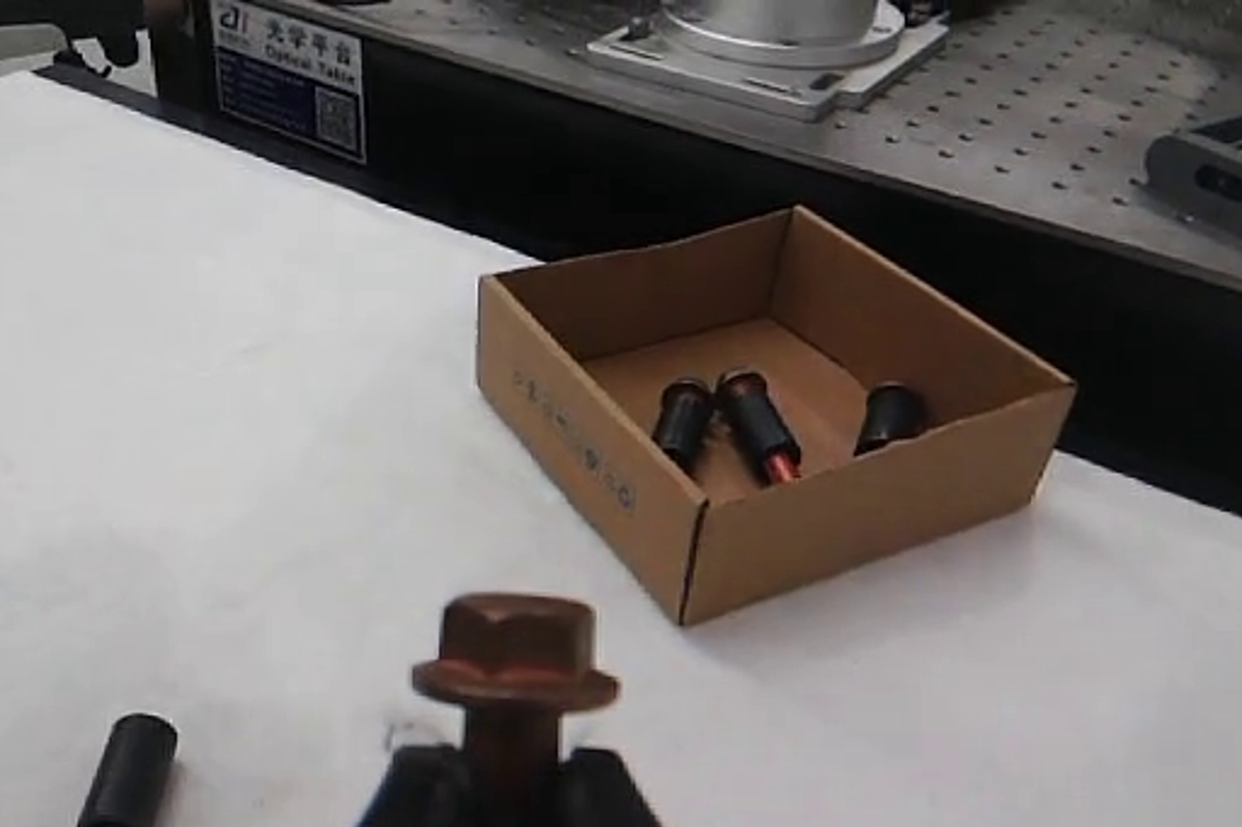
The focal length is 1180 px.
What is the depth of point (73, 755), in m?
0.322
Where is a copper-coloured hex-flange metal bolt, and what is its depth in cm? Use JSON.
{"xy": [517, 653], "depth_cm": 11.0}
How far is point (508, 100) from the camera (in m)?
0.582
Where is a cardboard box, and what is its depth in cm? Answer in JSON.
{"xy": [779, 297], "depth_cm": 49.6}
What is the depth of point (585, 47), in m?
0.595
